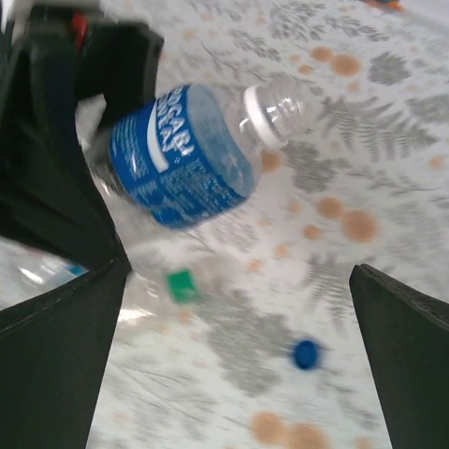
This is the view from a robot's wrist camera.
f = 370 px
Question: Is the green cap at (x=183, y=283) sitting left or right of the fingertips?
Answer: left

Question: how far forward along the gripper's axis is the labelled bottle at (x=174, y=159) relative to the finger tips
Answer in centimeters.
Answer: around 4.2 centimeters

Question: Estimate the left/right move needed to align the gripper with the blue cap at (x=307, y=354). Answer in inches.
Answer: right by 2.7 inches

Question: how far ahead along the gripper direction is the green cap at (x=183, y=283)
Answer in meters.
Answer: around 0.115 meters

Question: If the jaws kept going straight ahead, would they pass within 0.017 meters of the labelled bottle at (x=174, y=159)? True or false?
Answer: false

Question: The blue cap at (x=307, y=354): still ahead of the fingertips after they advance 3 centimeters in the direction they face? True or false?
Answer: true

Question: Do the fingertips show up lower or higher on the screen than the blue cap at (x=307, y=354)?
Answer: higher

